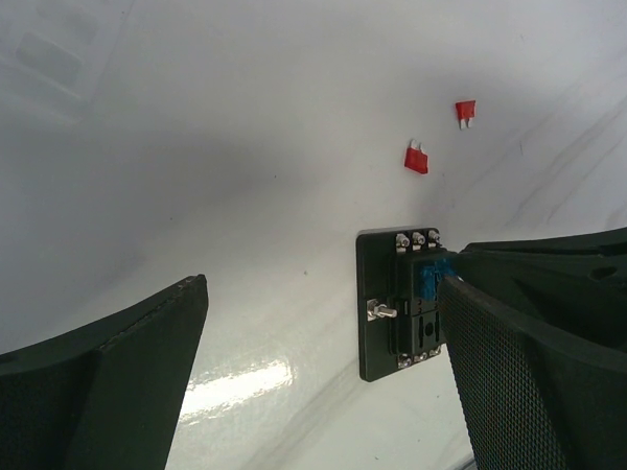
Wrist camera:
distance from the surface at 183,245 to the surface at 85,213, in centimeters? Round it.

4 cm

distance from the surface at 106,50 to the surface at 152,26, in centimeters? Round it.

2 cm

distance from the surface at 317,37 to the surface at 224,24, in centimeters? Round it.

5 cm

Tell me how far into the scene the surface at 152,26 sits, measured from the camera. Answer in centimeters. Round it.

16 cm

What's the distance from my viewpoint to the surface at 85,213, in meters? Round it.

0.15 m

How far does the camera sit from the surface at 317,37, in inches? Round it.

8 in

